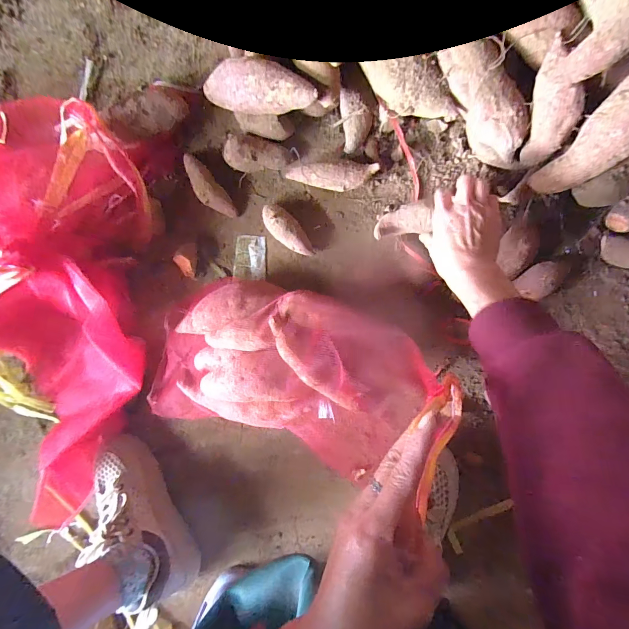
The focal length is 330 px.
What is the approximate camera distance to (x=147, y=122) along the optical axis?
479mm

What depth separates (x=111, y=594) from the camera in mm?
380

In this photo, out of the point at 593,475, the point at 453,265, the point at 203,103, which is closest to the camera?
the point at 593,475

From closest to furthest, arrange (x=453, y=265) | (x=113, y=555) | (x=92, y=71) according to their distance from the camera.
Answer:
1. (x=453, y=265)
2. (x=113, y=555)
3. (x=92, y=71)

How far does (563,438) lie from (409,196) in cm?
36.2

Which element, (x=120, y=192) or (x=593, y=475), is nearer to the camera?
(x=593, y=475)

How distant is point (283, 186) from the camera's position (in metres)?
0.500

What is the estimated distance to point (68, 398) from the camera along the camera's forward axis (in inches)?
20.97

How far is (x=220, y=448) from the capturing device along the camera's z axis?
507 mm

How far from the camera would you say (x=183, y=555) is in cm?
47.2

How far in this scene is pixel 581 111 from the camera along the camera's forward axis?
14.04 inches

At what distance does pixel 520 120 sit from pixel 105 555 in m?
0.702

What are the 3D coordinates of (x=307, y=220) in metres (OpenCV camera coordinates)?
(-0.010, -0.136, 0.486)

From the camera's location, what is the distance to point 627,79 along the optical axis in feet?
1.100

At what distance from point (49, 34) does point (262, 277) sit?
559mm

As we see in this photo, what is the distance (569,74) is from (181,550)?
28.22 inches

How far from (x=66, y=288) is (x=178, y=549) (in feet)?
1.291

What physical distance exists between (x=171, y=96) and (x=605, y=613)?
0.648m

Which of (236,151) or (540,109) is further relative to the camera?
(236,151)

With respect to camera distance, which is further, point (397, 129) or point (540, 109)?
point (397, 129)

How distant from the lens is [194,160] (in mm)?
501

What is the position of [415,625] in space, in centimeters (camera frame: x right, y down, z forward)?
(5.8, 17.8, 19.2)

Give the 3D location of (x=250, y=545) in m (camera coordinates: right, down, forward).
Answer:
(-0.094, 0.342, 0.495)
